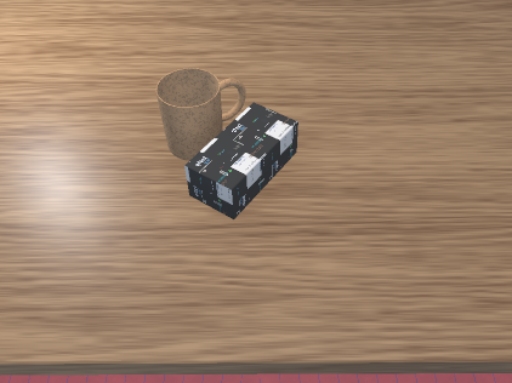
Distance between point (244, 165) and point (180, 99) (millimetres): 158
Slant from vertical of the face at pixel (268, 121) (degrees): 90
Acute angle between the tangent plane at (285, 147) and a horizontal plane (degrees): 90
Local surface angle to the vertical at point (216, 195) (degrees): 0
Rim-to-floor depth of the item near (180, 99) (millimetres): 88
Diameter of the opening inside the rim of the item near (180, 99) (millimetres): 76
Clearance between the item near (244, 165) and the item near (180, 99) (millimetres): 17
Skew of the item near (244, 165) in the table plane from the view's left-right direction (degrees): 55
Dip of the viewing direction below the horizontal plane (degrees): 48
